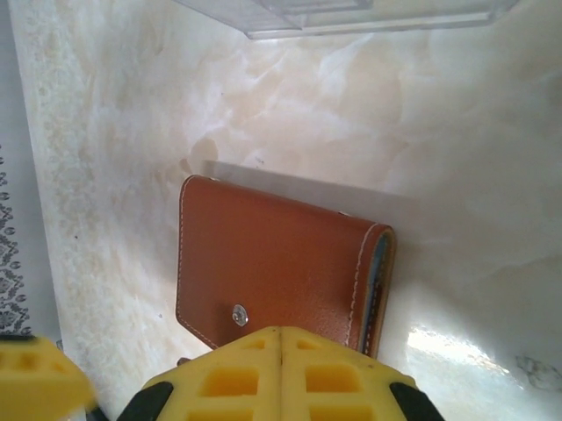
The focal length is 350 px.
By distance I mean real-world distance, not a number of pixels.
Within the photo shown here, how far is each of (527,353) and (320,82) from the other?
0.098m

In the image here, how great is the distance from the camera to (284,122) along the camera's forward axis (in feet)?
0.439

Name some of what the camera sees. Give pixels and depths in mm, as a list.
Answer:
- card holder (272,263): 120 mm

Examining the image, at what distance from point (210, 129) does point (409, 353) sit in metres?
0.131

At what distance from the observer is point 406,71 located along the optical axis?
9.6 cm

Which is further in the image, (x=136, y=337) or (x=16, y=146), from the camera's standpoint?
(x=16, y=146)

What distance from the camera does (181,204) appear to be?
163 mm

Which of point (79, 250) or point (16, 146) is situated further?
point (16, 146)

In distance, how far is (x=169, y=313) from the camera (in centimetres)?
23.9

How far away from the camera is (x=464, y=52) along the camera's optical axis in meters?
0.085

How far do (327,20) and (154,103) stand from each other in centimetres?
13.6

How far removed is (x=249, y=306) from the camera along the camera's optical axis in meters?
0.132

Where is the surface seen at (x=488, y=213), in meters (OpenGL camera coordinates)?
(0.052, 0.000, -0.086)

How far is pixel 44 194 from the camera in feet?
1.715

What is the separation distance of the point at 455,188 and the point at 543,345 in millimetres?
43

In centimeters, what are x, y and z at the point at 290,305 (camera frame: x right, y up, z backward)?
(0.3, -3.1, -11.6)

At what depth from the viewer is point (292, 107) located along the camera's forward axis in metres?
0.129

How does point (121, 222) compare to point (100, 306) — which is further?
point (100, 306)
